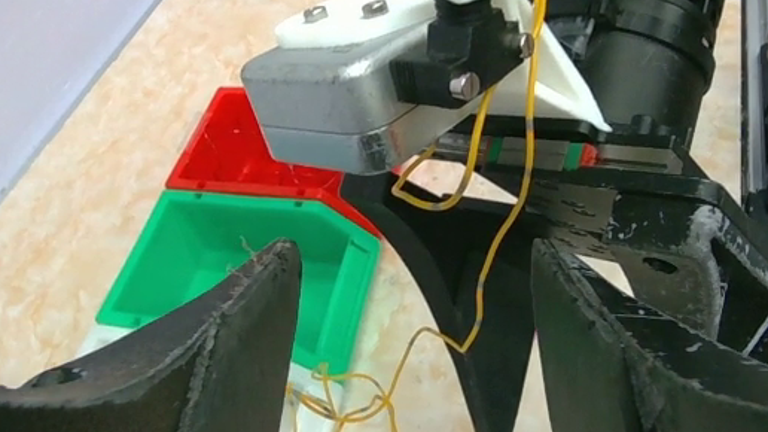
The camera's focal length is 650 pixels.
Ignoring sideways offset, the teal plastic tub @ 207,230 is ahead of the fingertips along the gripper's pointing direction by 235 millimetres.
The arm's lateral step to align the jaws with the teal plastic tub @ 207,230 is 177 millimetres left.
